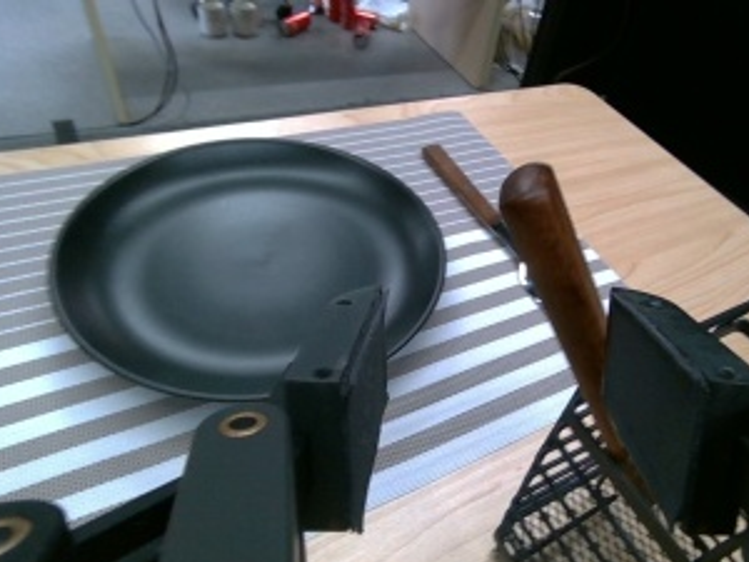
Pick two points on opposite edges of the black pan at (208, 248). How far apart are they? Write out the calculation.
Real span: about 20.3 cm
Opposite edges: (51, 269), (443, 269)
Span in pixels = 443 - 51 = 392 px
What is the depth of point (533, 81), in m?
1.536
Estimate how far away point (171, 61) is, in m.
1.763
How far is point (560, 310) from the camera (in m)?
0.096
